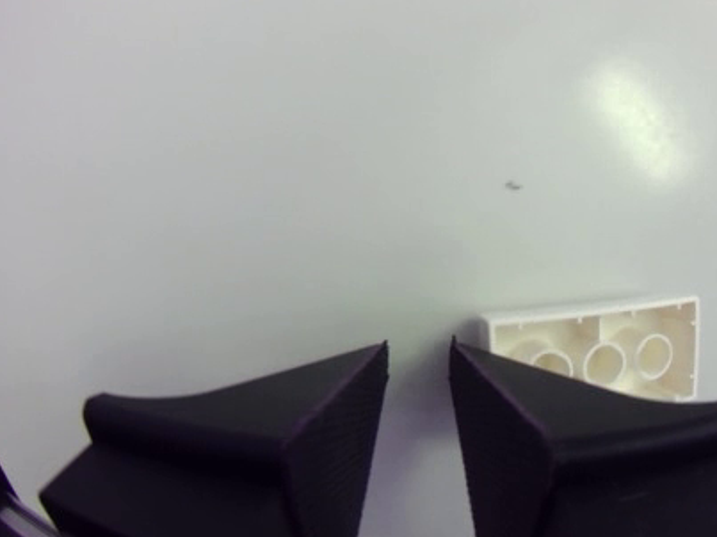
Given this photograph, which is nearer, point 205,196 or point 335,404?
point 335,404

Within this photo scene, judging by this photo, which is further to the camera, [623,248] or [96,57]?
[96,57]

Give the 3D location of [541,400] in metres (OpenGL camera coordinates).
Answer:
(0.028, -0.021, -0.057)

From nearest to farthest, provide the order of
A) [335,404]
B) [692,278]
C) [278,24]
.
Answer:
[335,404]
[692,278]
[278,24]

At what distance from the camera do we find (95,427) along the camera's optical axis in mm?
44

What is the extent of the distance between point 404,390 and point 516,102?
0.317ft

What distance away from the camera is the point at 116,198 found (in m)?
0.137

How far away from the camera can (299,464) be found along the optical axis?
4.6 cm

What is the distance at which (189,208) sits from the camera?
5.13 inches

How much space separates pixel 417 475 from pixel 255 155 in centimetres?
11.6

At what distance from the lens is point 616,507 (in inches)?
1.30

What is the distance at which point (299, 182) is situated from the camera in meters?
0.124

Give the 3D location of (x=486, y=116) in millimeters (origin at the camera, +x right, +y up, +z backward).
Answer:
(39, 47, -114)

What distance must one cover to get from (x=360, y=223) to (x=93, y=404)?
0.090 metres

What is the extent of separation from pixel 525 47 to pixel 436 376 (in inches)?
4.37

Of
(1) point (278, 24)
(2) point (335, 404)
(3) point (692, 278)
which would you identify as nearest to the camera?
(2) point (335, 404)

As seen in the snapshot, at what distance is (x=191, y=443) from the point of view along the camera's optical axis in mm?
42

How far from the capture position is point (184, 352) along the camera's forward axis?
13.1 cm

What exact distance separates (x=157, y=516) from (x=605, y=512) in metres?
0.051

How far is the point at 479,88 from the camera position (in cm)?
11.5

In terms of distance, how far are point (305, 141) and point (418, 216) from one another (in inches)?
1.71

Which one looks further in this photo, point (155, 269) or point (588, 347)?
point (155, 269)

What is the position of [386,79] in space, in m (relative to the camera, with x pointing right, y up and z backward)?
(0.008, 0.060, -0.119)
